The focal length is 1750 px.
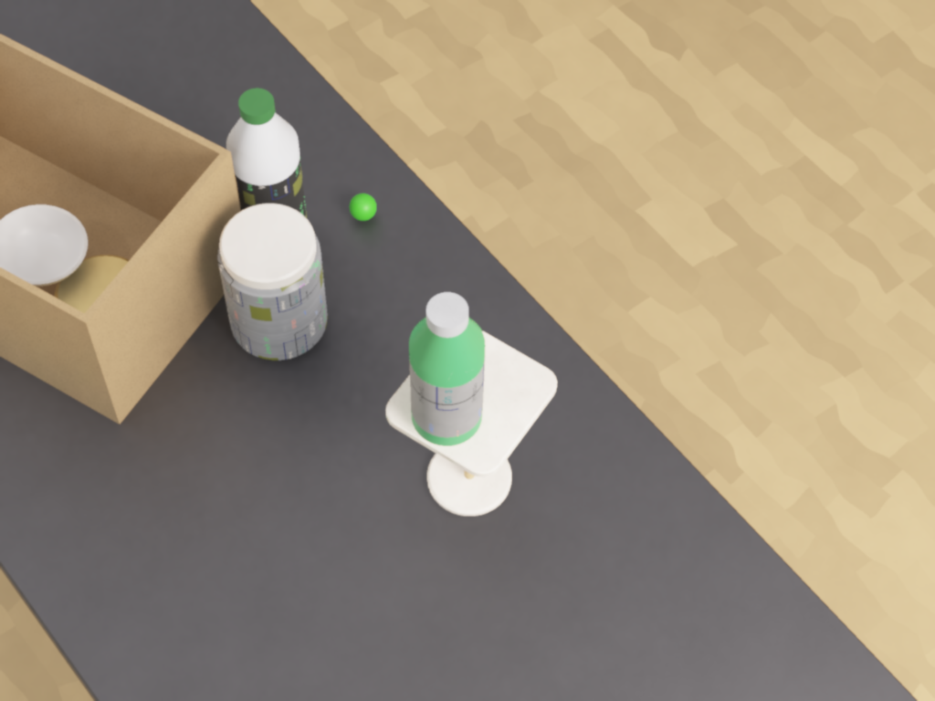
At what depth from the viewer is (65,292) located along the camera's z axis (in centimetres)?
156.6

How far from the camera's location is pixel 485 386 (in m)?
1.396

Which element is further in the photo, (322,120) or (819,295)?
(819,295)

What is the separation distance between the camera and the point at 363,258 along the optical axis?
163.4 centimetres

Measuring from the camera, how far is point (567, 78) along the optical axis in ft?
8.677

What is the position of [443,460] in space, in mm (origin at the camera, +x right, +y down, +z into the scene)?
(-21, 95, 1518)

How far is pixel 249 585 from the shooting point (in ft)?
4.806

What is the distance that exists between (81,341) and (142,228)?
0.237 m

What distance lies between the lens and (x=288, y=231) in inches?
58.69

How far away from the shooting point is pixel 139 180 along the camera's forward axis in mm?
1607

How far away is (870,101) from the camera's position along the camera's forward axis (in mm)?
2630

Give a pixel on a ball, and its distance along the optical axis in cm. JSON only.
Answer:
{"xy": [362, 206], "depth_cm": 163.6}

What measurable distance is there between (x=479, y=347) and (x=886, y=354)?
125.8cm

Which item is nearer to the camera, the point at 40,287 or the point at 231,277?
the point at 231,277

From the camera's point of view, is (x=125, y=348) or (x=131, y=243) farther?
(x=131, y=243)

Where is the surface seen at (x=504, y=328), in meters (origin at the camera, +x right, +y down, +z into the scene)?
(0.034, -0.020, 1.597)

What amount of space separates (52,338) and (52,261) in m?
0.142

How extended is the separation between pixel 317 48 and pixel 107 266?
1158 mm
